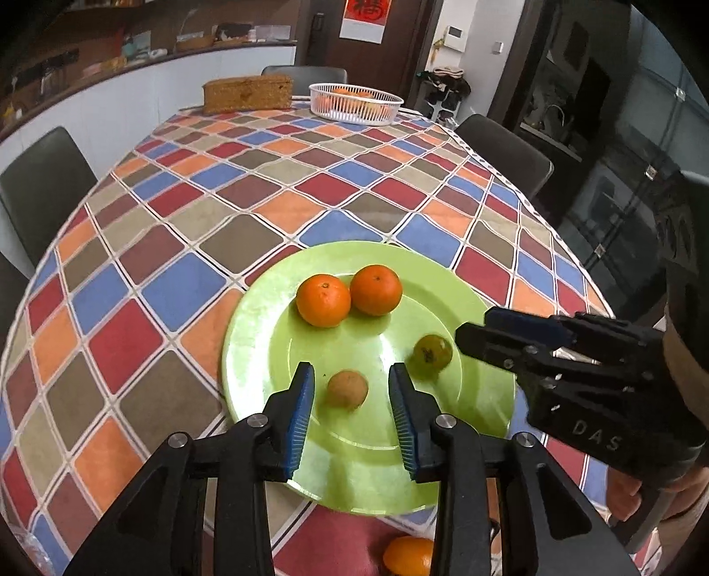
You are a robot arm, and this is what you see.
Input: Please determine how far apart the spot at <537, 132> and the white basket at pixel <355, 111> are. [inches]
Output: It's about 73.0 in.
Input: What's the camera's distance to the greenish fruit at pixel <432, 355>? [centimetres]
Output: 18.3 cm, roughly.
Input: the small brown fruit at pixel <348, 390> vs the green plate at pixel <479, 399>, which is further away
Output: The green plate, by depth.
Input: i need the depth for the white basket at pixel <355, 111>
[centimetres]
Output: Looks like 54.8 cm.
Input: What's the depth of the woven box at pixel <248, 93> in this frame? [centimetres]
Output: Estimated at 53.9 cm.
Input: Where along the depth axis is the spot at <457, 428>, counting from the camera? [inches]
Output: I'd estimate 2.9 in.
